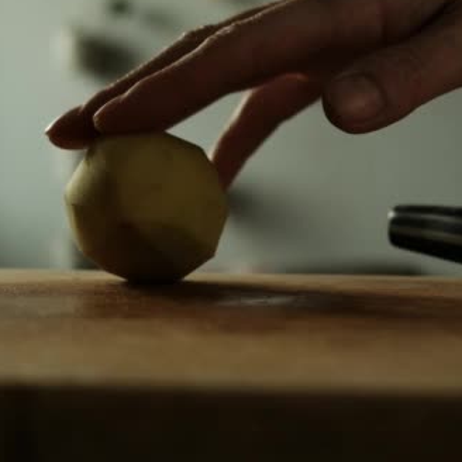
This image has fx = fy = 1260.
open gripper how much for the peeled potato at [147, 207], in cm? No need to be exact. Number only. 5
For this image, determine the depth of the peeled potato at [147, 207]. (Unit: cm) No need to be exact. Number only. 40
